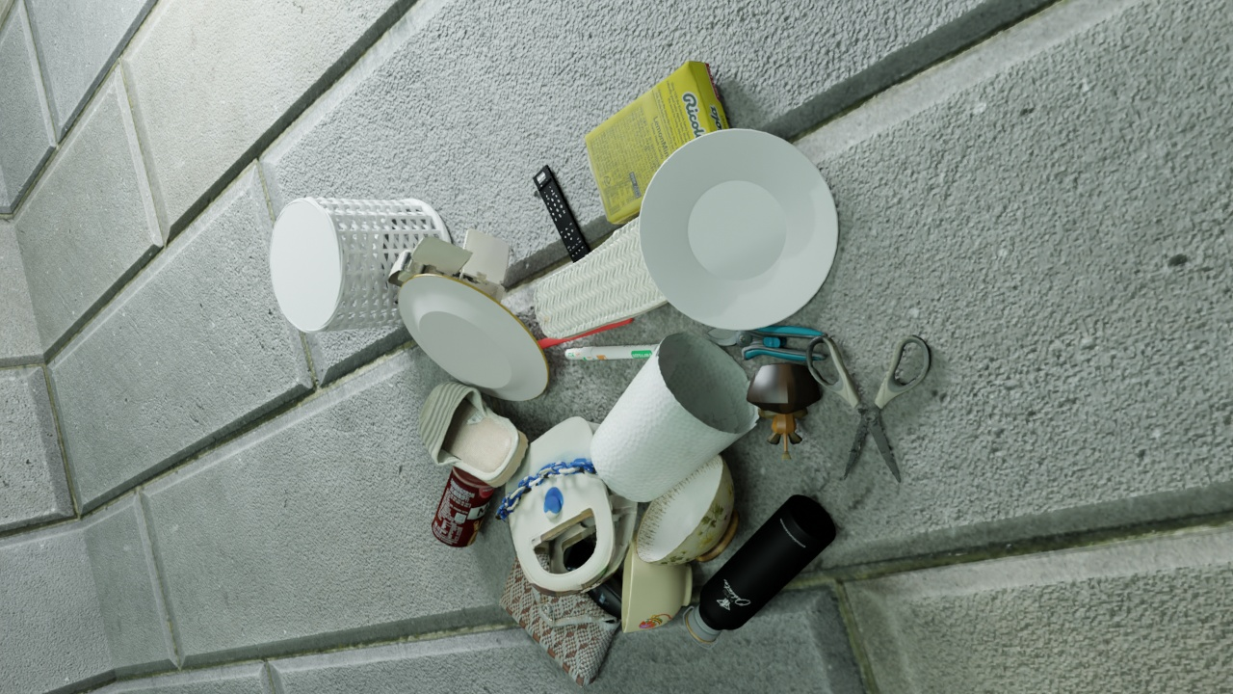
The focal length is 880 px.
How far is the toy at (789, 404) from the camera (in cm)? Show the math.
Edges: (785, 362), (786, 458)
Physical size ≈ 10.0 cm
Size in the image = √((786 − 785)² + (458 − 362)²) = 96 px
Distance = focal length × physical size / size in the image = 880 × 10.0 / 96 = 91.7 cm
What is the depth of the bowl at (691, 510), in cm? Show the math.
Edges: (637, 554), (734, 485)
Physical size ≈ 13.3 cm
Size in the image = √((734 − 637)² + (554 − 485)²) = 119 px
Distance = focal length × physical size / size in the image = 880 × 13.3 / 119 = 98.4 cm
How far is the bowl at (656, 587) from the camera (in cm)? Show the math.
Edges: (633, 541), (632, 632)
Physical size ≈ 10.6 cm
Size in the image = √((633 − 632)² + (632 − 541)²) = 91 px
Distance = focal length × physical size / size in the image = 880 × 10.6 / 91 = 102.5 cm
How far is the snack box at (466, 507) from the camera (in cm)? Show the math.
Edges: (474, 477), (445, 544)
Physical size ≈ 10.5 cm
Size in the image = √((474 − 445)² + (544 − 477)²) = 73 px
Distance = focal length × physical size / size in the image = 880 × 10.5 / 73 = 126.6 cm
